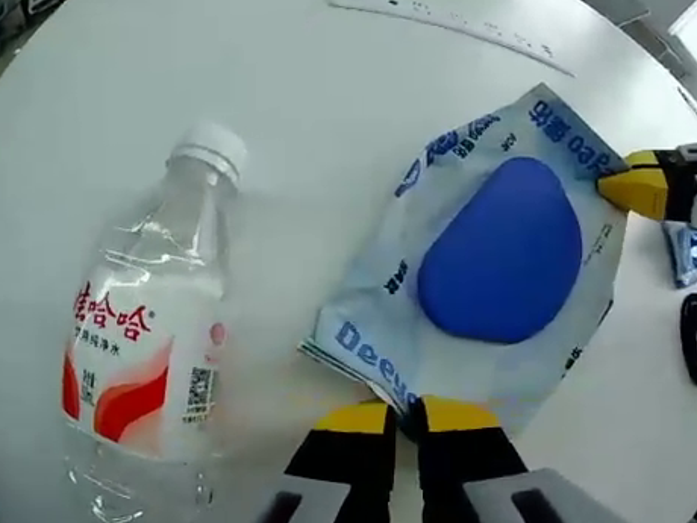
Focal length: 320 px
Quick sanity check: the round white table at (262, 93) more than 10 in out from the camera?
No
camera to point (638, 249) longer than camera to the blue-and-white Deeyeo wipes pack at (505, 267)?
Yes
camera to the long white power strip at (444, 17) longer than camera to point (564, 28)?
No
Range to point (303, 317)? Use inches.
About 5.3 in
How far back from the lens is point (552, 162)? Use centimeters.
About 15.7 cm
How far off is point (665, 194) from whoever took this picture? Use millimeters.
About 108 mm
